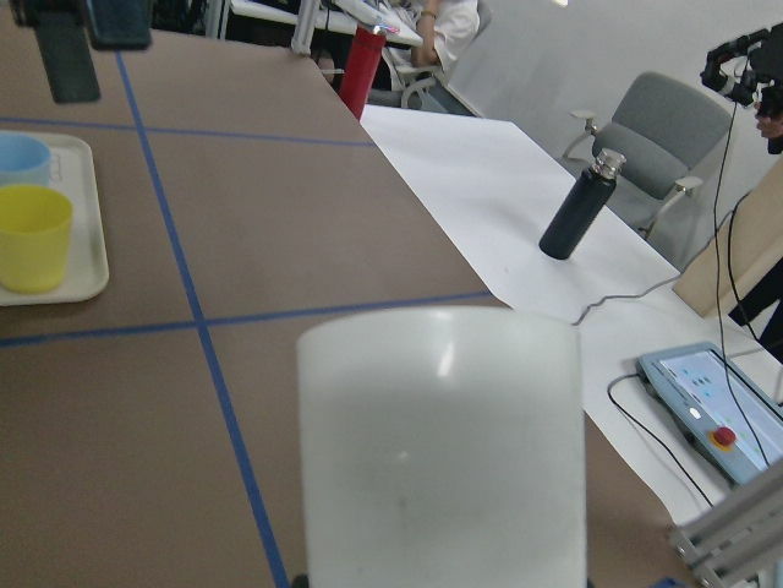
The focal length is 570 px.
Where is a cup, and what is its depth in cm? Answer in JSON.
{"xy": [37, 213], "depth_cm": 54.1}
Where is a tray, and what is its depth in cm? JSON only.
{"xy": [71, 177], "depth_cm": 68.9}
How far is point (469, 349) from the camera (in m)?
0.114
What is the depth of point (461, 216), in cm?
114.5
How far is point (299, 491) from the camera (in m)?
0.481
